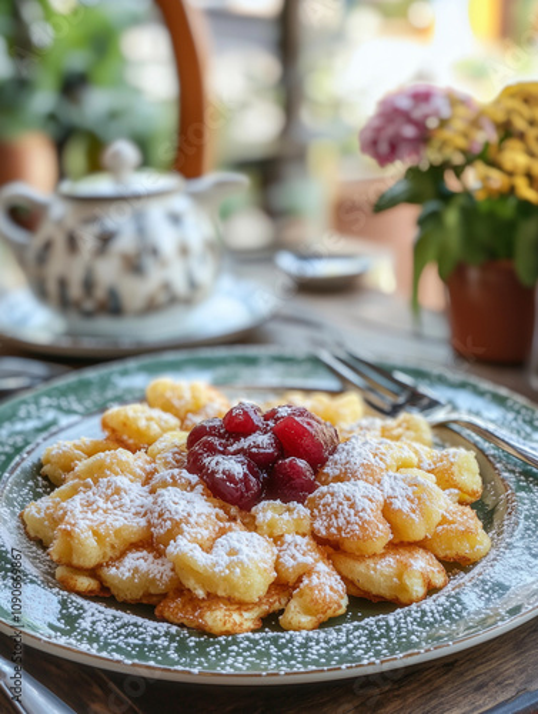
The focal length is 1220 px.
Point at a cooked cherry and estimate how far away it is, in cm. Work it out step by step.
Location: (233, 480)
Edges: (204, 463), (260, 496)
Size in pixels = sqrt((260 - 204)**2 + (496 - 463)**2) = 65 px
Real size ~ 2.8 cm
Depth = focal length * real size / size in pixels = 1220 * 2.8 / 65 = 52.6 cm
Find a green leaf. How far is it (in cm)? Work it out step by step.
Location: (425, 246)
Edges: (414, 312), (434, 202)
Size in pixels = sqrt((434 - 414)**2 + (312 - 202)**2) = 112 px
Real size ~ 6.8 cm
Depth = focal length * real size / size in pixels = 1220 * 6.8 / 112 = 74.1 cm
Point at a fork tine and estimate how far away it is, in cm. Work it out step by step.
Location: (400, 386)
Edges: (347, 353), (443, 404)
Size in pixels = sqrt((443 - 347)**2 + (404 - 353)**2) = 109 px
Real size ~ 5.9 cm
Depth = focal length * real size / size in pixels = 1220 * 5.9 / 109 = 66.0 cm
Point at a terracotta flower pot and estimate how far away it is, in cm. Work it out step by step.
Location: (491, 313)
Edges: (474, 266), (508, 363)
Size in pixels = sqrt((508 - 474)**2 + (363 - 266)**2) = 103 px
Real size ~ 6.4 cm
Depth = focal length * real size / size in pixels = 1220 * 6.4 / 103 = 75.8 cm
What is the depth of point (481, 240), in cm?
73.6
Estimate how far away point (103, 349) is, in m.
0.758
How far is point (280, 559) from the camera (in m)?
0.518
